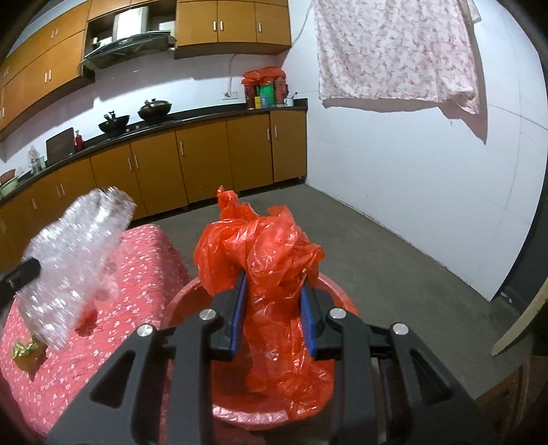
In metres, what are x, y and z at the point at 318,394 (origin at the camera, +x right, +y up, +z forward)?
(0.024, -0.091, 0.082)

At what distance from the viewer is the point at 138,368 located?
0.04 metres

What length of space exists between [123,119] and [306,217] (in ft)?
5.71

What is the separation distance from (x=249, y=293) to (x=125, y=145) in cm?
170.3

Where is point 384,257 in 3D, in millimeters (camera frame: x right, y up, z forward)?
(641, -196, 1073)

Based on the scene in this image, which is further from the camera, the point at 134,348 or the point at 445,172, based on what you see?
the point at 445,172

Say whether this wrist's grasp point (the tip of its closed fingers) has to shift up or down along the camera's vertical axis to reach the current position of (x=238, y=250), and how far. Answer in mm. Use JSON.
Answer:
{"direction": "up", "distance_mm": 22}

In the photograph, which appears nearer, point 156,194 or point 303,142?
point 156,194

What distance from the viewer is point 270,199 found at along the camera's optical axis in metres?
1.83

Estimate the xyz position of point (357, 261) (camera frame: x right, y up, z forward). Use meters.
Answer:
(0.463, -0.206, 1.075)

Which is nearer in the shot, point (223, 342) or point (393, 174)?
point (223, 342)

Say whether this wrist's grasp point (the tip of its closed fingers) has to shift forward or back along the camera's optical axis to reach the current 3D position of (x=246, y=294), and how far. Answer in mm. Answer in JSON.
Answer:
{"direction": "back", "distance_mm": 26}

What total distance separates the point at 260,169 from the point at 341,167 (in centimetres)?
70.3

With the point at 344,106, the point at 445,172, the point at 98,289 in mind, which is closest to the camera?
the point at 98,289

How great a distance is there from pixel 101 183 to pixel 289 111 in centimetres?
171.6

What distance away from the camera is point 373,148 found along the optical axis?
1.22 metres

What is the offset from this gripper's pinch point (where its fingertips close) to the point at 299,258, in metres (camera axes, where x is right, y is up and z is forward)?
(0.012, 0.019, -0.025)

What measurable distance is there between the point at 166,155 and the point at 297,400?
1.70 m

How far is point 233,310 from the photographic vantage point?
0.08 metres

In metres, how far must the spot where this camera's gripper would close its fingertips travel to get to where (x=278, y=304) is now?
0.03

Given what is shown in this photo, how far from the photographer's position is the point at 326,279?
32.4 centimetres

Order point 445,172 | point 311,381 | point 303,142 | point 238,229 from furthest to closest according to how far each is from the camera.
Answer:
point 303,142 > point 445,172 > point 238,229 > point 311,381

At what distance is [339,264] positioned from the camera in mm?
1074

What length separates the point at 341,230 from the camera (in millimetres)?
1353

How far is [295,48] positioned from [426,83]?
1.44 m

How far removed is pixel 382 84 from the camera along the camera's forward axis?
0.90 meters

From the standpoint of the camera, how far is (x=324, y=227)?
139.5 centimetres
